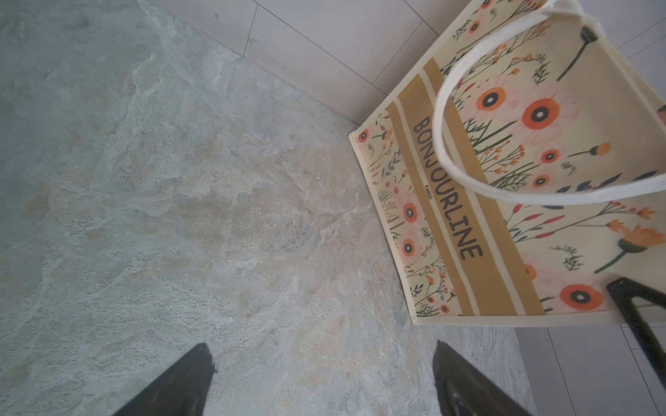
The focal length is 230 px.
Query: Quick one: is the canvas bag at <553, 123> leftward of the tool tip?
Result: no
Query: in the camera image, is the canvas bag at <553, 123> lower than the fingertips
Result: no
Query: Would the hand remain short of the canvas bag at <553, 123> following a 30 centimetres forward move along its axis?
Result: no
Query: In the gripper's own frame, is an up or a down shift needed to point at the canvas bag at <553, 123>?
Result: up
